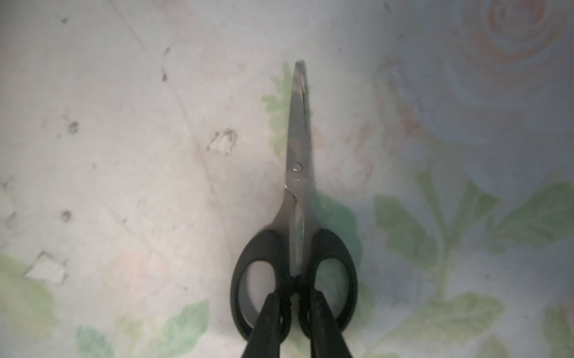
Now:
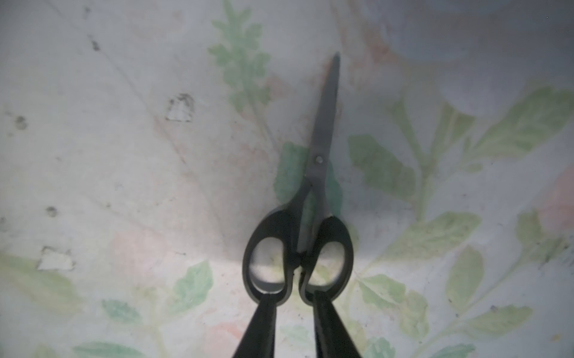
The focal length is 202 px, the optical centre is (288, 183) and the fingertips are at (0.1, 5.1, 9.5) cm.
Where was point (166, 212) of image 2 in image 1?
[181, 238]
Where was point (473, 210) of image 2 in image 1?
[497, 295]
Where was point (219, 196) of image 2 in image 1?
[238, 231]
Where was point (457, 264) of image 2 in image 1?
[480, 356]
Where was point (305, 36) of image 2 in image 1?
[348, 101]
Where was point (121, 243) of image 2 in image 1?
[123, 263]
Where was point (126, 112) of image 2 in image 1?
[172, 135]
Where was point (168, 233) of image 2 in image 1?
[175, 262]
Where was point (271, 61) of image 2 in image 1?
[314, 116]
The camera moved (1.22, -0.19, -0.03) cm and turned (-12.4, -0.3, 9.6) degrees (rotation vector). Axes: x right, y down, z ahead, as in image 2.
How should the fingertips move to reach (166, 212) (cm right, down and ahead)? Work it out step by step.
In image 1: (181, 238)
Lens distortion: small
Without the rotation = (181, 238) rotated by (12.4, 0.3, -9.6) degrees = (193, 209)
Shift in x = 193 − 166 = 27 px
Pixels from centre = 193 − 288 = -95 px
Depth = (focal length × move right − pixels from centre × move ahead) ÷ shift = (202 × 1.22 − (-95) × (-0.03)) ÷ 27 = (246.44 − 2.85) ÷ 27 = 243.59 ÷ 27 = 9.0 cm
Right of the camera = (x − centre x) × depth ÷ focal length = (166 − 288) × 9.0 ÷ 202 = -5.4 cm
Down from the camera = (y − centre y) × depth ÷ focal length = (212 − 183) × 9.0 ÷ 202 = 1.3 cm
Offset = (right, down, depth) − fingertips = (-5.4, 1.3, 9.0) − (0.1, 5.1, 9.5) = (-5.5, -3.8, -0.5) cm
Would the fingertips close on that exact spot? no
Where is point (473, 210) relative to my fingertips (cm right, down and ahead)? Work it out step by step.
In image 1: (497, 295)
Lens distortion: small
Without the rotation = (497, 295) rotated by (12.4, 0.3, -9.6) degrees = (495, 211)
Shift in x = 495 − 473 = 22 px
Pixels from centre = 495 − 288 = 207 px
Depth = (focal length × move right − pixels from centre × move ahead) ÷ shift = (202 × 1.22 − 207 × (-0.03)) ÷ 22 = (246.44 − (-6.21)) ÷ 22 = 252.65 ÷ 22 = 11.5 cm
Right of the camera ≈ 10.6 cm
Down from the camera ≈ 1.4 cm
Offset = (right, down, depth) − fingertips = (10.6, 1.4, 11.5) − (0.1, 5.1, 9.5) = (10.5, -3.7, 2.0) cm
Would the fingertips close on that exact spot? no
